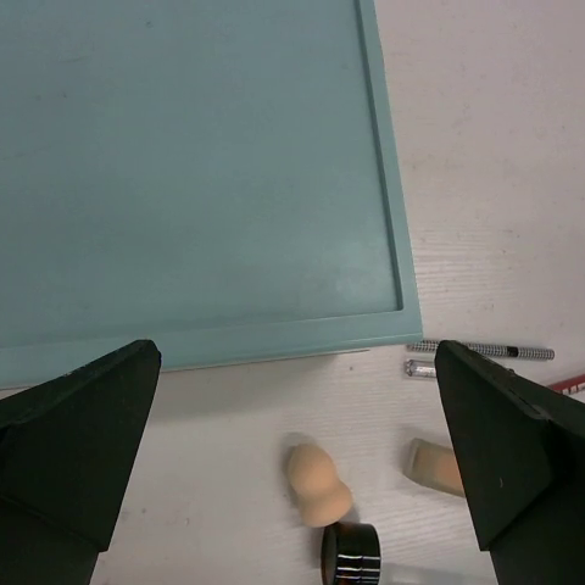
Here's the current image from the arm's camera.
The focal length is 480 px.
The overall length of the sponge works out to 5.8 cm.
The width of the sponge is 3.7 cm.
